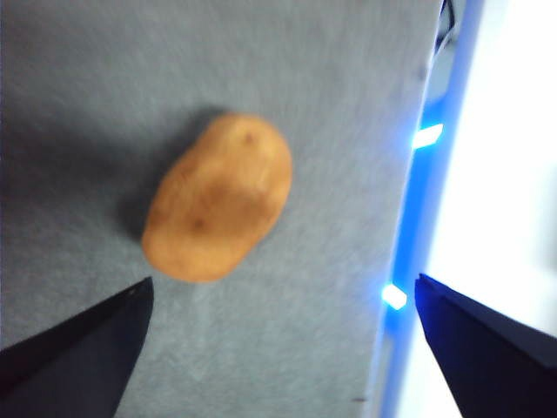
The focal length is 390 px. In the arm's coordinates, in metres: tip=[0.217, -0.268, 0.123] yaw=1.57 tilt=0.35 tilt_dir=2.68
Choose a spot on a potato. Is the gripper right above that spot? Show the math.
Potato: at (219, 200)
Spot straight below the gripper: (256, 245)
Error right in the picture ≈ -0.022 m
Error up in the picture ≈ 0.029 m
Picture right, in the arm's axes = (cos(yaw), sin(yaw)) = (cos(1.57), sin(1.57)) = (0.001, 1.000)
Picture up, in the arm's axes = (-sin(yaw), cos(yaw)) = (-1.000, 0.001)
Move = error right × picture right + error up × picture up = -0.022 × (0.001, 1.000) + 0.029 × (-1.000, 0.001) = (-0.029, -0.022) m
Target = tip + move = (0.217, -0.268) + (-0.029, -0.022) = (0.188, -0.290) m
Length of the move = √((-0.029)² + (-0.022)²) = 0.036 m
Lined up (within 0.02 m)? 0.036 ≥ 0.02, so no
